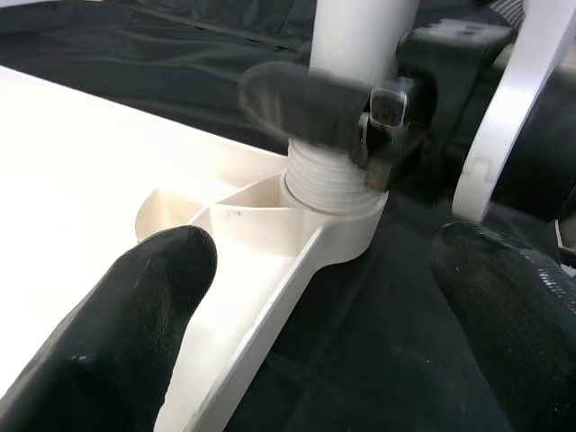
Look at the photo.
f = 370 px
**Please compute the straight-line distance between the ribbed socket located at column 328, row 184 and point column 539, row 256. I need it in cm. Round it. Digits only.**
12

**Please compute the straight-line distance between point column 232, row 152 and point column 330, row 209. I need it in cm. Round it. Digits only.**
8

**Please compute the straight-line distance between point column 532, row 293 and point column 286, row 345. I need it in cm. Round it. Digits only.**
14

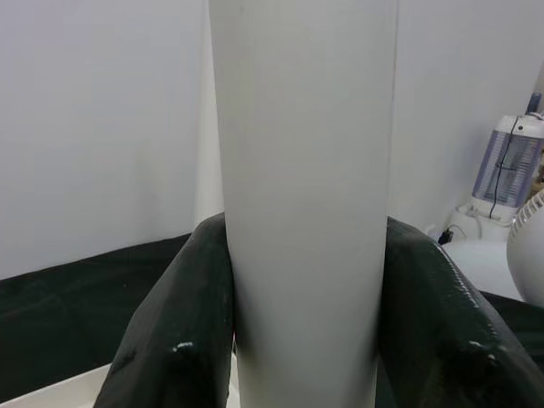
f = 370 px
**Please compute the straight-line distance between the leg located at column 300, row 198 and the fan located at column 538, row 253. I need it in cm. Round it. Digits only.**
57

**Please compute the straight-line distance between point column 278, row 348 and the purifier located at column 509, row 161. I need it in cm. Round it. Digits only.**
122

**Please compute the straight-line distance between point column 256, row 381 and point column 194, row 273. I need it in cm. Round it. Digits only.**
3

